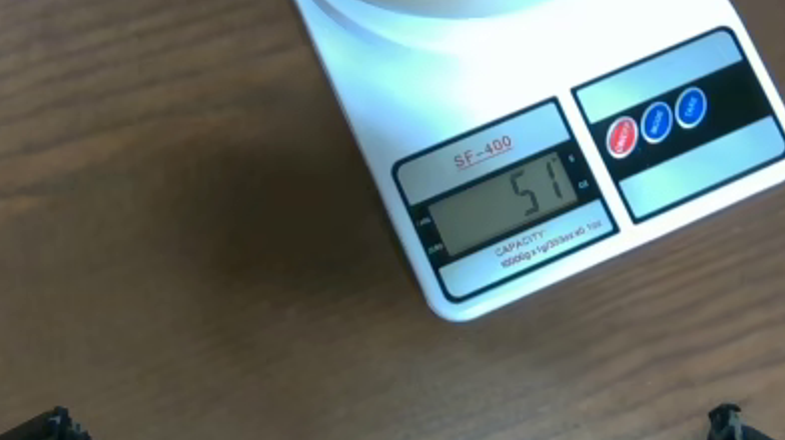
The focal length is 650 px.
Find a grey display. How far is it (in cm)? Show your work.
Pixel: (529, 191)
Edges: (438, 232), (566, 175)
Size in pixels = √((566 − 438)² + (232 − 175)²) = 140 px
Real size ≈ 5.1 cm
Distance = focal length × real size / size in pixels = 650 × 5.1 / 140 = 23.7 cm
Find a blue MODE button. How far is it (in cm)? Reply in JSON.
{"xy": [689, 109], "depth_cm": 23.9}
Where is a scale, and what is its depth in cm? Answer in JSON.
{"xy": [569, 123], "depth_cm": 23.8}
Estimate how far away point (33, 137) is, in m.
0.26
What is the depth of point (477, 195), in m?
0.23
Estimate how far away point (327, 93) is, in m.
0.27
